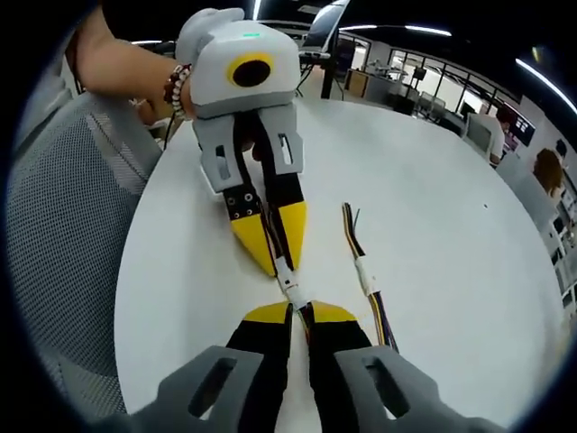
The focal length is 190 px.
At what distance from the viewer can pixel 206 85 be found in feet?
0.286

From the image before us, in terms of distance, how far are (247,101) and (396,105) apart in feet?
16.166

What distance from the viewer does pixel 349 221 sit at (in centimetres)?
18.0

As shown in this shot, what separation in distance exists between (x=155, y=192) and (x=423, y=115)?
511.4cm

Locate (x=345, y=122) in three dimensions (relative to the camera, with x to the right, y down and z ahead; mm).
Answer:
(114, -219, 379)

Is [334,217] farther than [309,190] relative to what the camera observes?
No

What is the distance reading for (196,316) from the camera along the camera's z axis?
111 mm

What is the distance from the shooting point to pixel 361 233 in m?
0.175

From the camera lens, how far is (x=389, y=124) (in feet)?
1.425

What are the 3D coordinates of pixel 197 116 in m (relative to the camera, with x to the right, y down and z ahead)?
(-0.073, -0.078, 0.115)

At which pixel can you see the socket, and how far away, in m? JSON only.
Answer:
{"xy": [293, 295], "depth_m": 0.130}

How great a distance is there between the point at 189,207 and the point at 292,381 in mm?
181

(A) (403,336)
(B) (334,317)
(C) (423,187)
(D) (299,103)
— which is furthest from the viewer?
(D) (299,103)

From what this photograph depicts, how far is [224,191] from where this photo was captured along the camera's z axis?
0.124 m

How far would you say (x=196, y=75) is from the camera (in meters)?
0.081

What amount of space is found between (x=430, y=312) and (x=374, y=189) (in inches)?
6.19

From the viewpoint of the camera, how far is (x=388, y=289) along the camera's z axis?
0.139 metres

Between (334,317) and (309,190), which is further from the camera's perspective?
(309,190)
